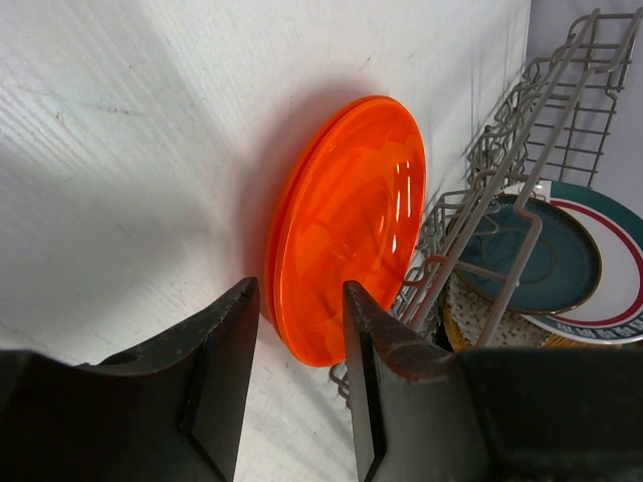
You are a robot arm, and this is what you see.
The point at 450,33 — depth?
0.280 m.
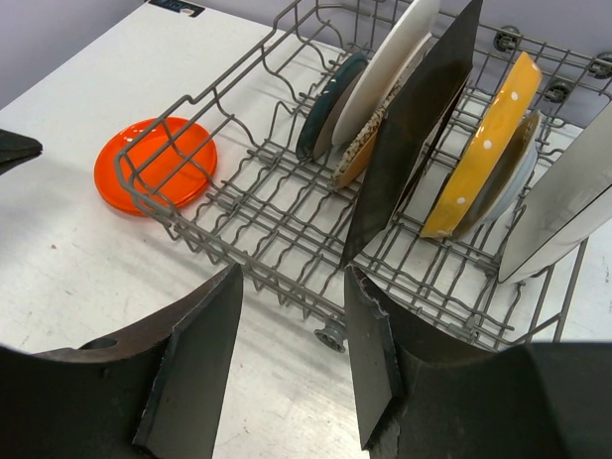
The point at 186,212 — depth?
0.465 m.
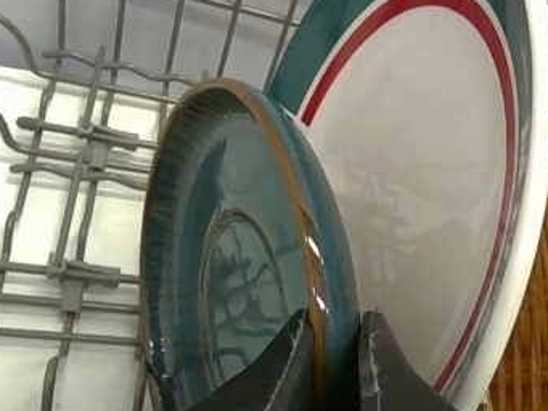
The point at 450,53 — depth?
0.174 m.
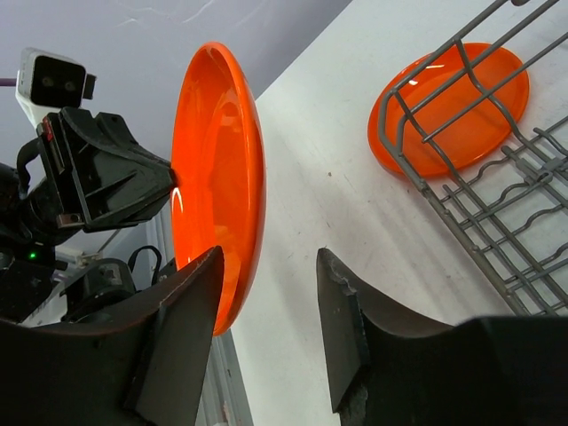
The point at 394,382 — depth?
0.056 m.
